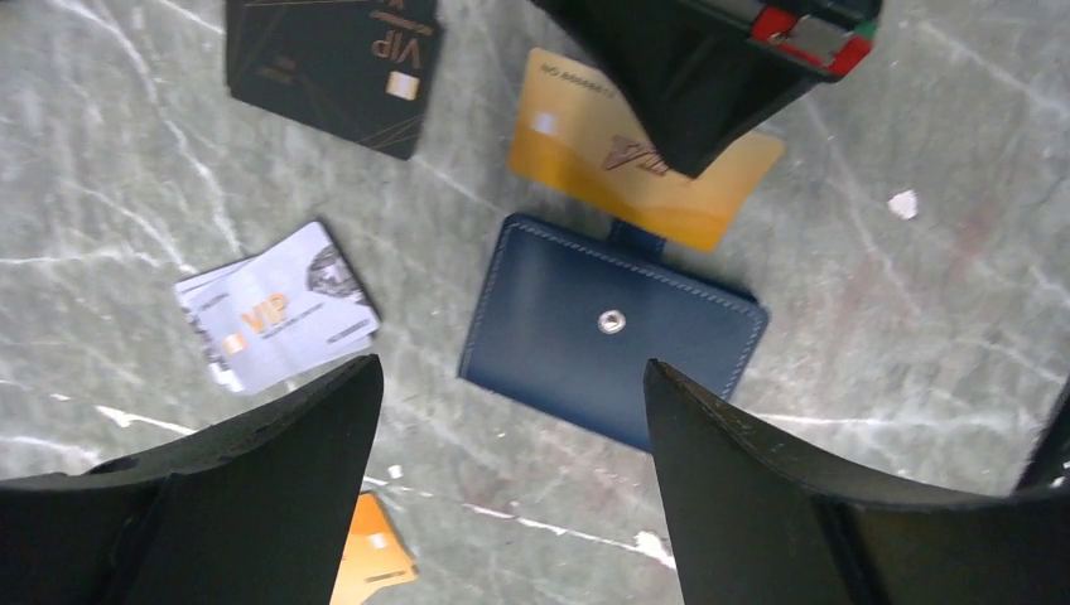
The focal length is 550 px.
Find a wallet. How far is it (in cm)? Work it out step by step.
Position in the image: (584, 309)
Opposite edges: (486, 278), (739, 379)
Size in the image = √((739 − 486)² + (379 − 278)²) = 272 px
Physical size ≈ 10.3 cm
Depth = focal length × physical size / size in the image = 550 × 10.3 / 272 = 20.8 cm
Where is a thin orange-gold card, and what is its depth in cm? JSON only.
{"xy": [584, 151], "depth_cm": 19.7}
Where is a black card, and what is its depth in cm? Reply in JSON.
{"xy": [332, 62], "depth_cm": 21.6}
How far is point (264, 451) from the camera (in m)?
0.085
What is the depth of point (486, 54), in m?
0.206
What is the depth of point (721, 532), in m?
0.089
